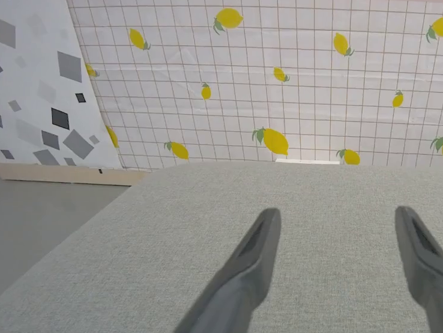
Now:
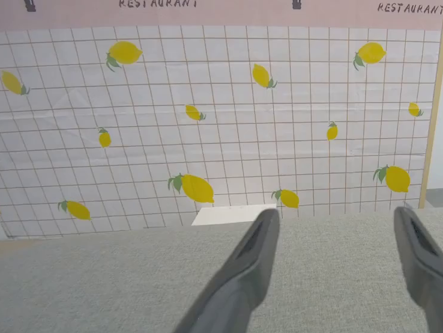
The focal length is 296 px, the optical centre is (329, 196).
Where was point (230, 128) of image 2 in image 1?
[308, 91]
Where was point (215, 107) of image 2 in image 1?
[298, 70]
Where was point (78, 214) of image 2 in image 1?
[179, 153]
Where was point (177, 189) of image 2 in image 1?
[259, 140]
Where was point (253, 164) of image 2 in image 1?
[324, 124]
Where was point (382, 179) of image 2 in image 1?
[438, 148]
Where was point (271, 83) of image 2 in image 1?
[349, 51]
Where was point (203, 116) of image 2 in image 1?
[287, 78]
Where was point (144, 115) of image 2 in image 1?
[239, 74]
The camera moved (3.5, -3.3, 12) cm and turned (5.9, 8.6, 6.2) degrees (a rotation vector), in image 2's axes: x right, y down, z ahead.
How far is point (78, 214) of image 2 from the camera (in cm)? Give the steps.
Match in image 1: (179, 153)
Lens distortion: too large to triangulate
Depth ≈ 81.9 cm
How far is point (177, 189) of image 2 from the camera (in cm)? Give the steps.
Match in image 1: (259, 140)
Lens distortion: small
Corrected for the turn = (259, 140) rotated by (-5.9, -8.6, -6.2) degrees = (207, 180)
Disparity in x = 207 - 177 = 30 px
Pixels from centre = 207 - 329 = -122 px
Depth = (focal length × move right - pixels from centre × move ahead) / disparity = (296 × 3.5 - (-122) × 12) / 30 = (1036 - (-1464)) / 30 = 2500 / 30 = 83.3 cm
